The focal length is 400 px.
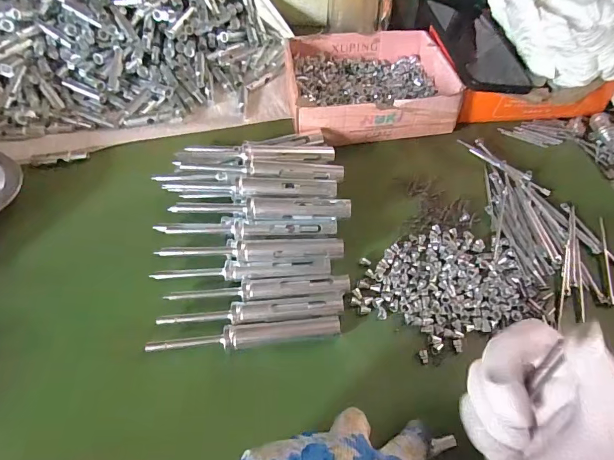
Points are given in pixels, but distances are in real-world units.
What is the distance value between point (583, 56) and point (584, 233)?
17.5cm

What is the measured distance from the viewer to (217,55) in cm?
49.8

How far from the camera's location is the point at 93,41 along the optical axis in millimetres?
480

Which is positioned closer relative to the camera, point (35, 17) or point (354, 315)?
point (354, 315)

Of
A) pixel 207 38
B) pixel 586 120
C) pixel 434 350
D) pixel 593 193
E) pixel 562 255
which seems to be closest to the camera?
pixel 434 350

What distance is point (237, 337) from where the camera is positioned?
301mm

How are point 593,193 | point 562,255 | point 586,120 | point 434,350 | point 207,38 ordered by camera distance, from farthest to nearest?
point 207,38
point 586,120
point 593,193
point 562,255
point 434,350

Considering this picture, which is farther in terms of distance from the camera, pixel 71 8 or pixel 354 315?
pixel 71 8

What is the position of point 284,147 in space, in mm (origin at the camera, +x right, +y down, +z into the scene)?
(-20, -79, 383)

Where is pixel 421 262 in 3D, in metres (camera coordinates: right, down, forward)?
(0.102, 0.029, 0.345)

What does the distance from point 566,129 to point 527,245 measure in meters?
0.177

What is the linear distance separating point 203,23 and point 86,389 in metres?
0.423

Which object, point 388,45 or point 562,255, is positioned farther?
point 388,45

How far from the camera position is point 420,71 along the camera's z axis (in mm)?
475

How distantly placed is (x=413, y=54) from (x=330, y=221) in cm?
28.0

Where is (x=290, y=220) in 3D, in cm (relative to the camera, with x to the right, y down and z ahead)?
(-1.3, -0.8, 34.1)

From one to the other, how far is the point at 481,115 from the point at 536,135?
6.6 cm

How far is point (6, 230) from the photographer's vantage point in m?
0.363

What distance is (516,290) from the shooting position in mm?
325

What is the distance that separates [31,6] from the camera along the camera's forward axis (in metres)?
0.480

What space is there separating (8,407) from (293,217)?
0.798 feet

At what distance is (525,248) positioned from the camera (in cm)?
34.7

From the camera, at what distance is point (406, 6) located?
517 mm
